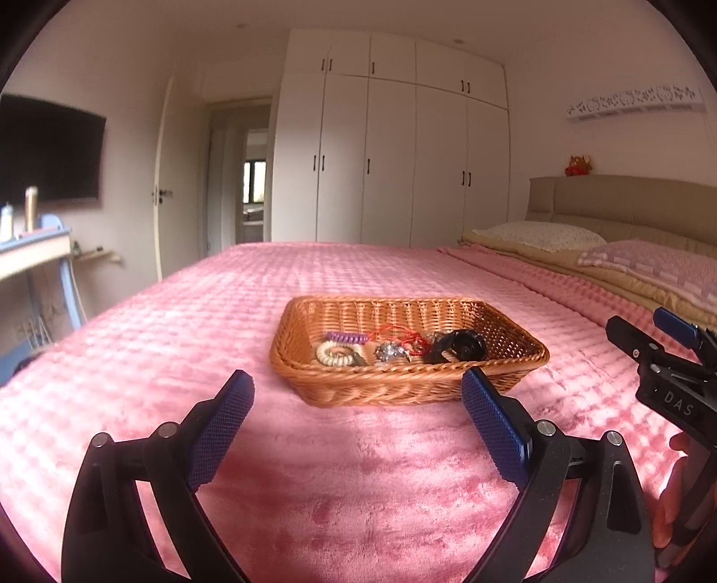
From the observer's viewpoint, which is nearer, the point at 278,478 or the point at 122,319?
the point at 278,478

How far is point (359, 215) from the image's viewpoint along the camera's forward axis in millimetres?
2102

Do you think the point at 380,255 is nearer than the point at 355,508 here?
No

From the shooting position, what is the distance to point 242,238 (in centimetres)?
401.2

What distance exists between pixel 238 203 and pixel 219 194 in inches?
13.68

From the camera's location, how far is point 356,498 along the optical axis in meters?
0.150

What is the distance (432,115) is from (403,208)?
2.901 feet

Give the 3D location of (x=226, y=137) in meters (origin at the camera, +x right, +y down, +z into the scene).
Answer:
(-1.868, -2.269, 3.111)

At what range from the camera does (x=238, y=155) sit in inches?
130.41

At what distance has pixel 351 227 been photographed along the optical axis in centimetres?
212.3

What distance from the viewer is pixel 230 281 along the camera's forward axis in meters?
0.636

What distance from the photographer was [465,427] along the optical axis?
22.2cm

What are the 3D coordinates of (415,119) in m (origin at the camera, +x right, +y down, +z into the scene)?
(0.469, -1.464, 1.904)

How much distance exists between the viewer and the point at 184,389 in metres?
0.236

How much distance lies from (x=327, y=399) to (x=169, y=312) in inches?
14.87

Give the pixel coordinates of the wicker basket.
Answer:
(403,386)

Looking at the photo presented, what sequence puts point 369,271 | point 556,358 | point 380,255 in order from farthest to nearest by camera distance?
point 380,255 > point 369,271 > point 556,358

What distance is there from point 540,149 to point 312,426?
2465 millimetres
